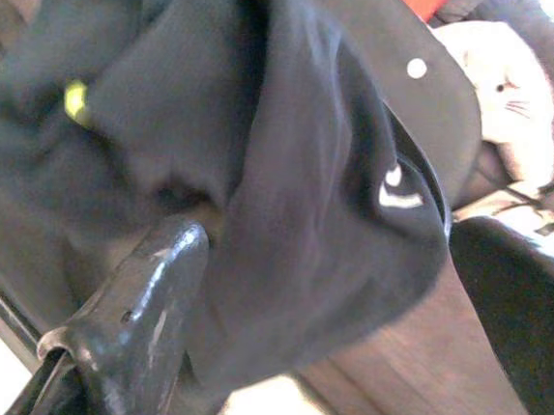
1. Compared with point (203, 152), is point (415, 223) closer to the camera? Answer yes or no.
No.
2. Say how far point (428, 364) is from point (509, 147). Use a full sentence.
Going straight from point (428, 364) to point (509, 147) covers 56 cm.
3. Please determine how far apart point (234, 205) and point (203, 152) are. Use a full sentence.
As the crow flies, point (234, 205) to point (203, 152) is 2 cm.
